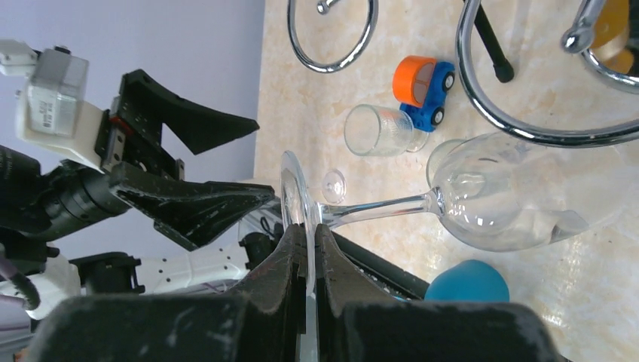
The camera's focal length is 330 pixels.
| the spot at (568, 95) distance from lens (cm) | 34 |
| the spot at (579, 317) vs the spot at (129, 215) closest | spot at (579, 317) |
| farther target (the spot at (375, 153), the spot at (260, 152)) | spot at (260, 152) |
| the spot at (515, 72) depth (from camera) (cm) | 38 |
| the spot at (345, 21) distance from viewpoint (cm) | 60 |
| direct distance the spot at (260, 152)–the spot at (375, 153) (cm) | 51 |
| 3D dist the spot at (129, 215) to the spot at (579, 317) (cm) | 88 |
